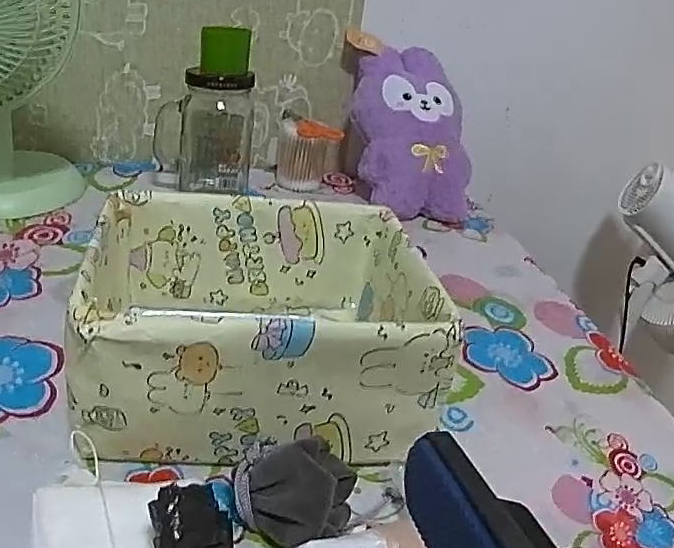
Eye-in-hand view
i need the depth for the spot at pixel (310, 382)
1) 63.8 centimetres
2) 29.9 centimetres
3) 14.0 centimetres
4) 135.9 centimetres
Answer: 2)
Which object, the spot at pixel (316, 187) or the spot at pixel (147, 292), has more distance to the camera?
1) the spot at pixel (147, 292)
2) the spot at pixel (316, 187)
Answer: 2)
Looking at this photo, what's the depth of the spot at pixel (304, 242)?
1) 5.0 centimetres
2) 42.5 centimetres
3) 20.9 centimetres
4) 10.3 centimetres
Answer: 2)
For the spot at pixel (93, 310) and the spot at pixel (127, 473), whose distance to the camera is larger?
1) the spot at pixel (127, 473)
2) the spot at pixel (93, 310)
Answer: 1)
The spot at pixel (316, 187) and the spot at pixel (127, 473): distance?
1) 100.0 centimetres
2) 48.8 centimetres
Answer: 2)
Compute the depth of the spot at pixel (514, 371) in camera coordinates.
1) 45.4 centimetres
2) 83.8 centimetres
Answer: 1)
